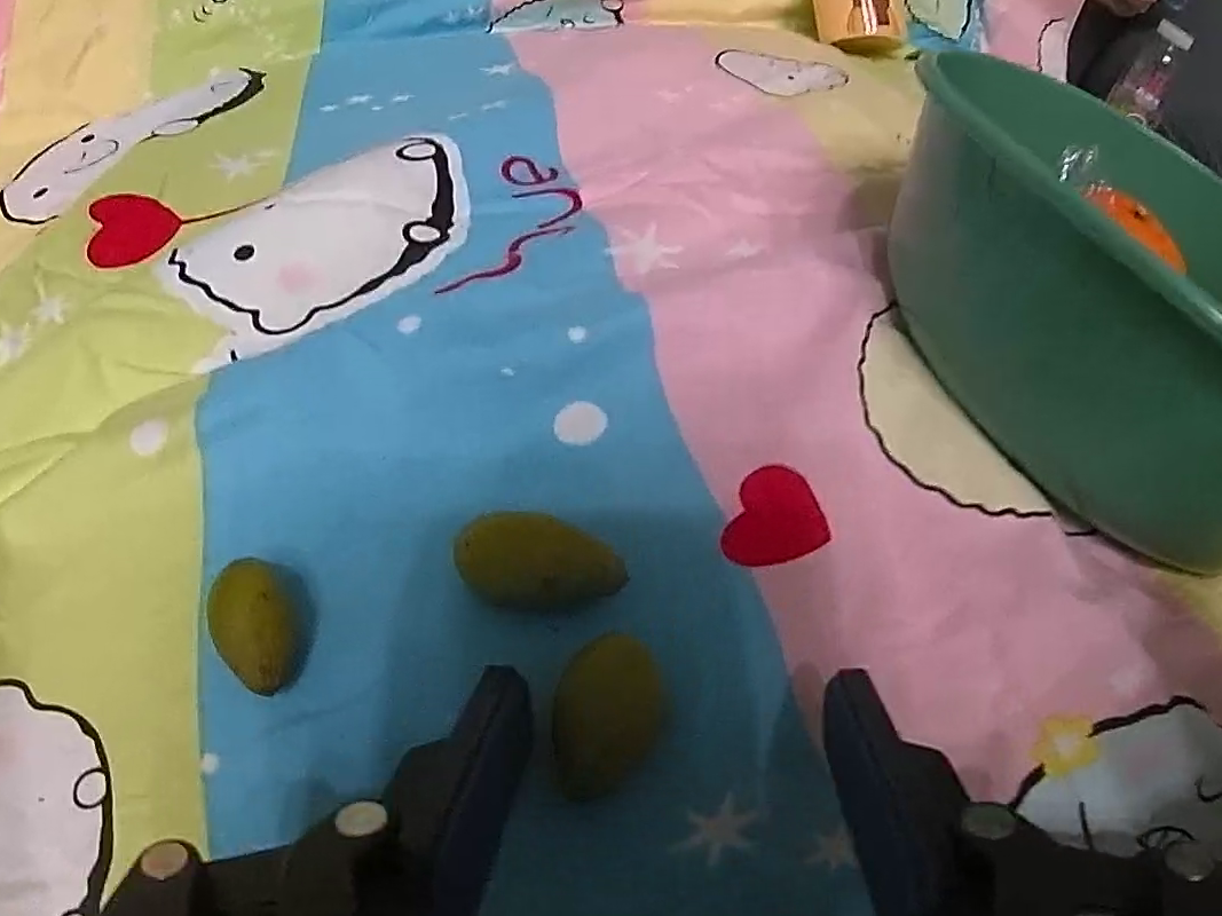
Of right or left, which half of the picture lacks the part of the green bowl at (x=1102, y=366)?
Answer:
Left
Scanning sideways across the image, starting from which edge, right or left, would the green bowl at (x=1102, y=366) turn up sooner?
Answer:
Right
